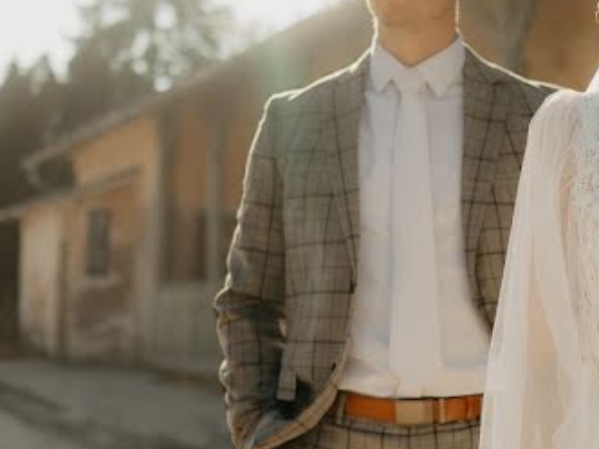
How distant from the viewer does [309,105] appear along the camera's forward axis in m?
3.02

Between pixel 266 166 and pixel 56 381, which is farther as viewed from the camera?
pixel 56 381

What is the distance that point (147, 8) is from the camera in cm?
4942

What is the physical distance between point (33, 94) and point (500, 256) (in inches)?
1479

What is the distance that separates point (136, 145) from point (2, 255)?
41.8ft

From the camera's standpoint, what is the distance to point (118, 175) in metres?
24.3

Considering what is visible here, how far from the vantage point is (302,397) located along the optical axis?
2860mm

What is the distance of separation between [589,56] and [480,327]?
9.52m

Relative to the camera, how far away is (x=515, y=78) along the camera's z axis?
311 cm

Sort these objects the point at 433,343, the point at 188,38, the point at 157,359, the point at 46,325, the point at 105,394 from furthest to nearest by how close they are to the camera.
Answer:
1. the point at 188,38
2. the point at 46,325
3. the point at 157,359
4. the point at 105,394
5. the point at 433,343

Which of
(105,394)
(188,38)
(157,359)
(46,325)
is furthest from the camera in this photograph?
(188,38)

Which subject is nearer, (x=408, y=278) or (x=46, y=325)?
(x=408, y=278)

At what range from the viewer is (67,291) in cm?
2800

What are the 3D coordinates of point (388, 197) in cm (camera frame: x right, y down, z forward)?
(19, -6, 293)

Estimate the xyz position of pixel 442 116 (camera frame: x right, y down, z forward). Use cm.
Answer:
(32, -24, 300)

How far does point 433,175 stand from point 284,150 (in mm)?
339

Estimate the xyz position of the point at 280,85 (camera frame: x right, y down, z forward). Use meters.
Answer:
(-0.25, -1.94, 19.01)

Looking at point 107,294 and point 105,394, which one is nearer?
point 105,394

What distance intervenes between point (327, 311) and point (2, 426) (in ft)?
38.8

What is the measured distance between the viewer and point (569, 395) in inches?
82.3

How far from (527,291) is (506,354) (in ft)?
0.34

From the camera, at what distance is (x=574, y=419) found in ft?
6.69

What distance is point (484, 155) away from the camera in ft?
9.51
